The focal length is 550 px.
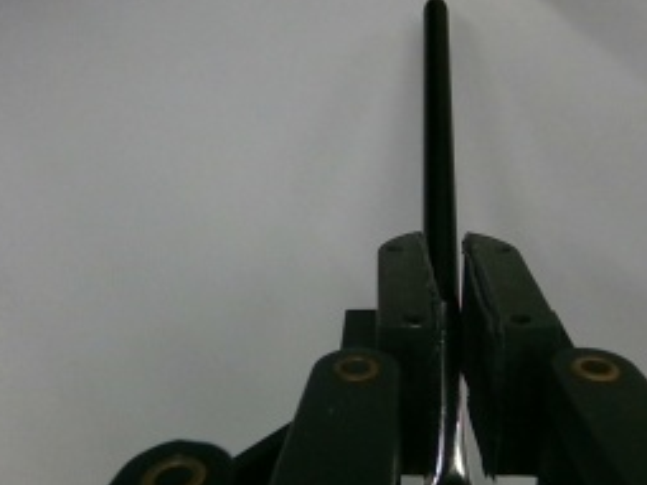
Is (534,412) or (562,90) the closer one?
(534,412)

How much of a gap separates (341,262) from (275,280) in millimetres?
18

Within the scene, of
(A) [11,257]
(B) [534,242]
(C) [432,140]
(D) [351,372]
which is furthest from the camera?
(A) [11,257]

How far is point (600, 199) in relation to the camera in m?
0.146

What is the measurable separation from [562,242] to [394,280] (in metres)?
0.080

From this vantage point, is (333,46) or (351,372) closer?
(351,372)

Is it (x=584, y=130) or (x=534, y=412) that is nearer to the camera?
(x=534, y=412)

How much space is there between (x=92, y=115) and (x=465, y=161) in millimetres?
115

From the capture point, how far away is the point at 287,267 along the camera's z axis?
153 mm

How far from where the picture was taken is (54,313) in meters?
0.159

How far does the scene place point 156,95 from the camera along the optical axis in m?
0.179

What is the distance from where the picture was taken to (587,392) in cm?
6.2

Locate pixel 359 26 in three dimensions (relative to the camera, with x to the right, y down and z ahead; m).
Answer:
(0.012, -0.069, 0.178)

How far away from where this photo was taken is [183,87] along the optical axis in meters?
0.179

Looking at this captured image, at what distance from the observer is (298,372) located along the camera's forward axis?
0.143m

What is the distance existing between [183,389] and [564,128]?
5.05 inches

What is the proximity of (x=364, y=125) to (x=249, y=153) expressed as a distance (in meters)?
0.035

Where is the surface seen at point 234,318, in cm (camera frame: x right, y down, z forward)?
(-2.3, 2.0, 15.1)

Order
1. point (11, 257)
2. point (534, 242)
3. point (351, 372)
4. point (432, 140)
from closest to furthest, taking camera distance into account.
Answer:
point (351, 372), point (432, 140), point (534, 242), point (11, 257)

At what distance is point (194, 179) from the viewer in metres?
0.167

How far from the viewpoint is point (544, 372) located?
7.0cm

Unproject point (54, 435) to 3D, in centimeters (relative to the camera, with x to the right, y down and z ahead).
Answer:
(-6.7, 4.9, 14.7)

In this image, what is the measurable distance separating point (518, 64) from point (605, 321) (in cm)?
8.2
